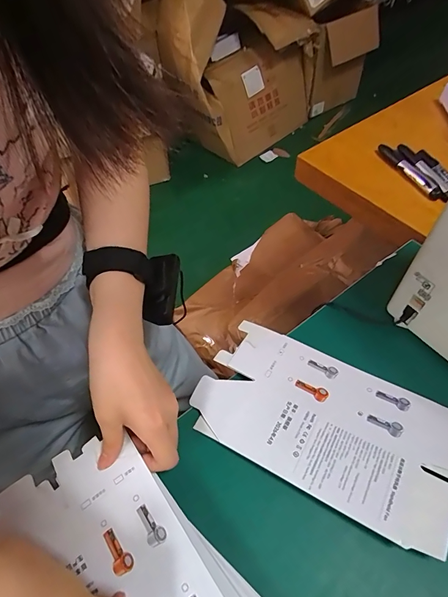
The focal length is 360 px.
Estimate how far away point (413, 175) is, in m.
0.520
